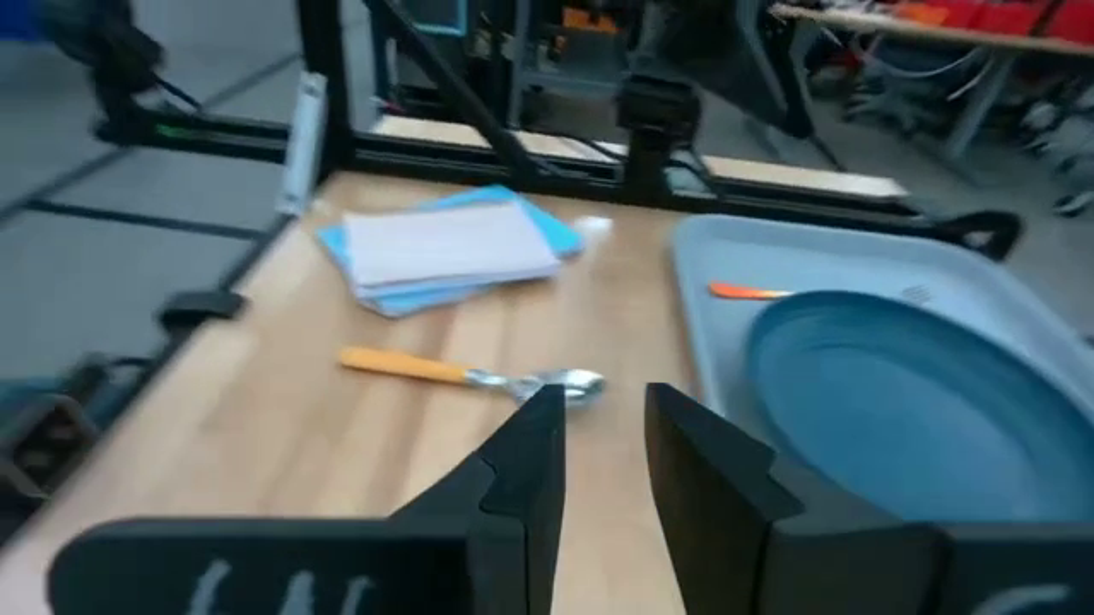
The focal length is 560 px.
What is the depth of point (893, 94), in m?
3.59
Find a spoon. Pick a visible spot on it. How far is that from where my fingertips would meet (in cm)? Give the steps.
Where the fingertips would meet: pixel (602, 407), depth ≈ 10.9 cm
Spoon: pixel (470, 374), depth ≈ 38.8 cm
Forward = object depth − fingertip depth = 38.8 − 10.9 = 27.9 cm
Right of the fingertips ≈ -6.4 cm
Down from the fingertips ≈ 2.5 cm
Distance = √(forward² + right² + down²) = √(27.9² + (-6.4)² + 2.5²) = 28.7 cm
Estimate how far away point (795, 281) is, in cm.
53.4
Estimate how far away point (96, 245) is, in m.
1.81
